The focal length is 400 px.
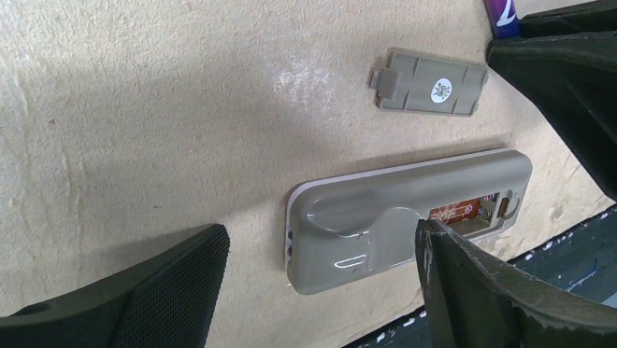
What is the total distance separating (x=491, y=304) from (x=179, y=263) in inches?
3.01

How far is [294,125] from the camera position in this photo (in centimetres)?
14.7

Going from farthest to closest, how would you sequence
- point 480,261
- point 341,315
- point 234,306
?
point 341,315, point 234,306, point 480,261

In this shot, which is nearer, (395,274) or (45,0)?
(45,0)

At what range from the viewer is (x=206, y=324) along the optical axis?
0.128 meters

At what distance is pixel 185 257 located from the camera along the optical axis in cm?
11.2

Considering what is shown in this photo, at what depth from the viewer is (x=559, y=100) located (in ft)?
0.495

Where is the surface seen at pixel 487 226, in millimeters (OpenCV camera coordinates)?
(92, 27, 199)

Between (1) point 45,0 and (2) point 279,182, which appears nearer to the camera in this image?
(1) point 45,0

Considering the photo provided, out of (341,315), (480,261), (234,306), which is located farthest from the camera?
(341,315)

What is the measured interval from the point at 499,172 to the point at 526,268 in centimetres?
13.5

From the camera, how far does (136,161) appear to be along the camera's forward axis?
13.0 cm

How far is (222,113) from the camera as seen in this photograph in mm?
134

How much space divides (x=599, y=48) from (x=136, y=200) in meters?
0.158

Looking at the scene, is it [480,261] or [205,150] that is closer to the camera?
[480,261]

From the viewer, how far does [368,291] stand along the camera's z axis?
0.693 ft

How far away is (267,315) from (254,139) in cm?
8.8

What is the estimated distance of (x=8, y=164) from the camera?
4.56 inches

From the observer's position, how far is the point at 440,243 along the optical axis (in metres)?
0.125

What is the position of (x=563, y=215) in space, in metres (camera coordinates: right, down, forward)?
(0.184, 0.030, 0.274)

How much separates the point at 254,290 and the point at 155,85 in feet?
0.315

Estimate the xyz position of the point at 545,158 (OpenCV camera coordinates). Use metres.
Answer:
(0.145, -0.009, 0.231)

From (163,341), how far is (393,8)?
0.416 feet
